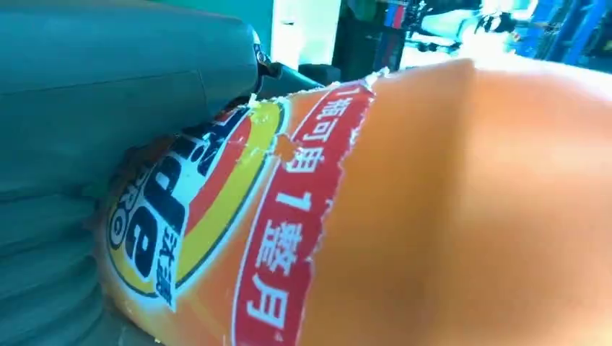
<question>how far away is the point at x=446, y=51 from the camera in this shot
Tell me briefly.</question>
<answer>The range from the camera to the point at x=446, y=51 is 2.76 m.</answer>
